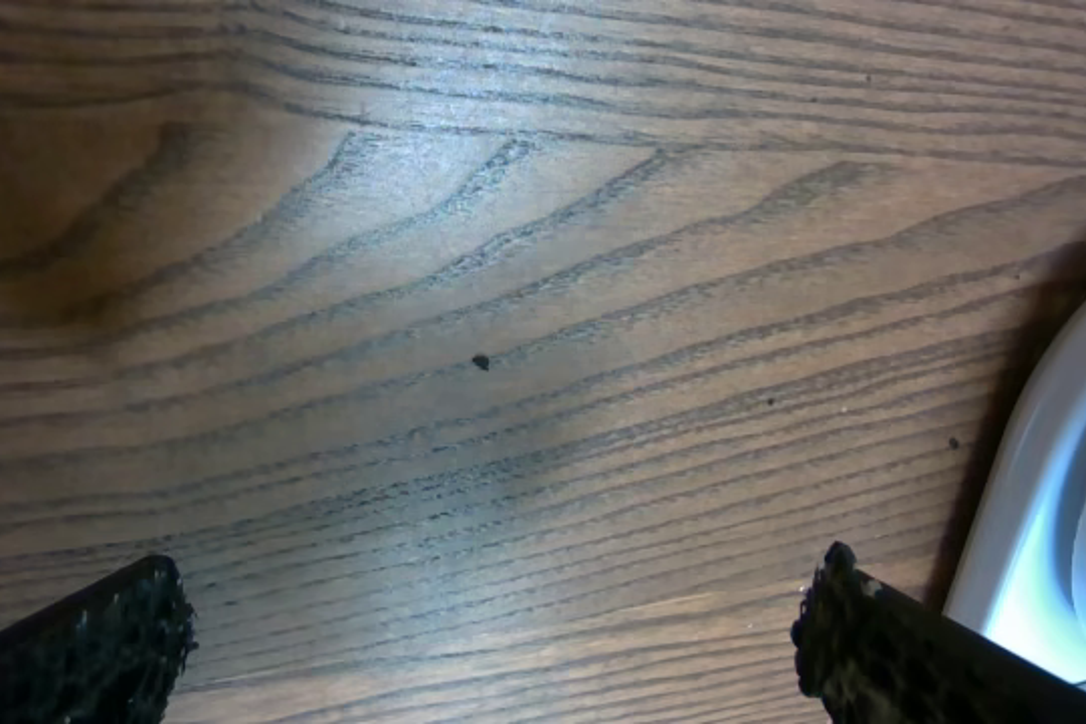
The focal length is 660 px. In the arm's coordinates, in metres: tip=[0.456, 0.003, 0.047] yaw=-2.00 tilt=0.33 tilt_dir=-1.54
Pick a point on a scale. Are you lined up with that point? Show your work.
Scale: pixel (1048, 586)
Spot straight below the gripper: (430, 443)
Gap right in the picture ≈ 0.183 m
Gap up in the picture ≈ -0.061 m
Picture right, in the arm's axes = (cos(yaw), sin(yaw)) = (cos(-2.00), sin(-2.00)) = (-0.416, -0.909)
Picture up, in the arm's axes = (-sin(yaw), cos(yaw)) = (0.909, -0.416)
Move = gap right · picture right + gap up · picture up = 0.183 · (-0.416, -0.909) + (-0.061) · (0.909, -0.416) = (-0.132, -0.141) m
New position = tip + move = (0.456, 0.003) + (-0.132, -0.141) = (0.324, -0.138) m
Length of the move = √((-0.132)² + (-0.141)²) = 0.193 m
Lined up (within 0.02 m)? 0.193 ≥ 0.02, so no
